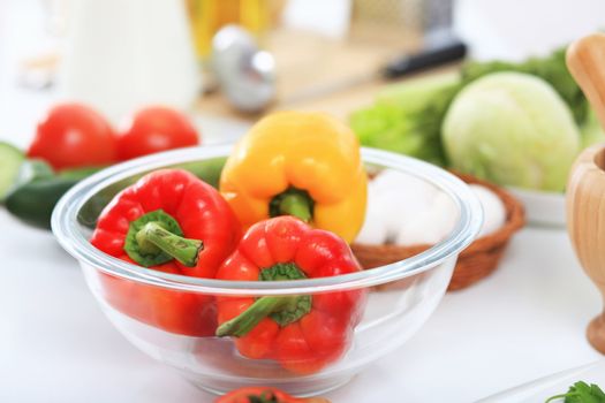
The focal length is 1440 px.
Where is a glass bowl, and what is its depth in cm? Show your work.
Pixel: (197, 295)
Opposite edges: (87, 278), (443, 291)
Apparent size = √((443 - 87)² + (291 - 278)²) = 356 px
Real size ≈ 20.6 cm
Distance = focal length · real size / apparent size = 1440 · 20.6 / 356 = 83.3 cm
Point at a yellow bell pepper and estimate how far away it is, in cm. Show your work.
Pixel: (299, 173)
Opposite edges: (227, 160), (367, 185)
Apparent size = √((367 - 227)² + (185 - 160)²) = 142 px
Real size ≈ 9.0 cm
Distance = focal length · real size / apparent size = 1440 · 9.0 / 142 = 91.3 cm
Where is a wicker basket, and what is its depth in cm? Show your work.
Pixel: (467, 258)
Opposite edges: (363, 267), (522, 226)
Apparent size = √((522 - 363)² + (267 - 226)²) = 164 px
Real size ≈ 11.3 cm
Distance = focal length · real size / apparent size = 1440 · 11.3 / 164 = 99.2 cm
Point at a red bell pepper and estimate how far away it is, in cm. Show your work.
Pixel: (166, 248)
Opposite edges: (166, 331), (168, 169)
Apparent size = √((168 - 166)² + (331 - 169)²) = 162 px
Real size ≈ 9.6 cm
Distance = focal length · real size / apparent size = 1440 · 9.6 / 162 = 85.3 cm
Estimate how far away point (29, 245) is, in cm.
107.3
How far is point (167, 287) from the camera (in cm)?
79.1
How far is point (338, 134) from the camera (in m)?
0.931
